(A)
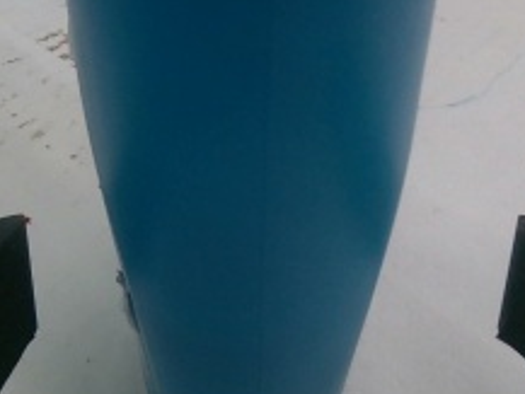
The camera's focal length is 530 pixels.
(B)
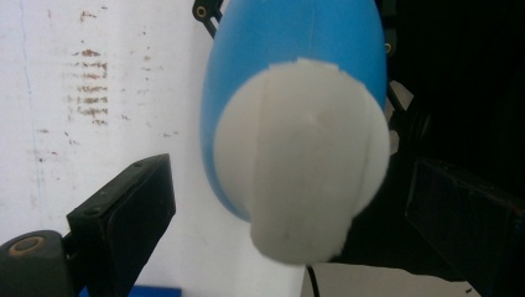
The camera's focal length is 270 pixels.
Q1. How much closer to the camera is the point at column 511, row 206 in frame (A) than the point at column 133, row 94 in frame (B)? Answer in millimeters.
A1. 37

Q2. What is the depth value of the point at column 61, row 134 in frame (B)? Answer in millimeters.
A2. 274

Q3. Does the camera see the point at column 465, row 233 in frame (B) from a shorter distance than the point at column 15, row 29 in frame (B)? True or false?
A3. true

